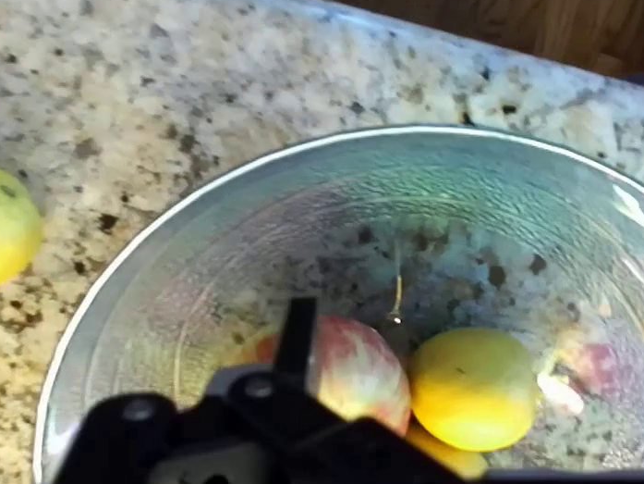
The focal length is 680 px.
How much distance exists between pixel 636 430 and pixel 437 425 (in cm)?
9.7

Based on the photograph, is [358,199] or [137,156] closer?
[358,199]

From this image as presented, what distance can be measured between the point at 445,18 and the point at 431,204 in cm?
99.6

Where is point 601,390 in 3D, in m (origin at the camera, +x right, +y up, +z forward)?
(0.148, -0.078, 0.345)

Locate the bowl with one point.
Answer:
(467, 179)

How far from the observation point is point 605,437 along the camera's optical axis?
0.338 meters

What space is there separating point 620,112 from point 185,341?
0.762 feet

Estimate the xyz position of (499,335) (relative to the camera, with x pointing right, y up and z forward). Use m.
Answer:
(0.083, -0.043, 0.308)

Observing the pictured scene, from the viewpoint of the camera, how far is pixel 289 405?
0.360 feet

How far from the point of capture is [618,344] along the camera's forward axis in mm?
307

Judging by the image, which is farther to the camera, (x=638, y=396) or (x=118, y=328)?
(x=638, y=396)

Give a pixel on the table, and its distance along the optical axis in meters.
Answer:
[228,73], 0.326 meters

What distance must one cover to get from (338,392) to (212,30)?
6.90 inches

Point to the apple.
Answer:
(360, 373)

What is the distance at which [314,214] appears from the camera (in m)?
0.293

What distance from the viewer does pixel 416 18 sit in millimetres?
1203

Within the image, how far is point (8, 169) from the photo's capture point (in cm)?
34.5

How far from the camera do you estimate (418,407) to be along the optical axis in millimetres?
309

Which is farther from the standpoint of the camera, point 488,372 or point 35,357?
point 35,357

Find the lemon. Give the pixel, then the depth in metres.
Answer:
[474,387], 0.291 metres

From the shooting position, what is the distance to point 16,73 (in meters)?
0.334
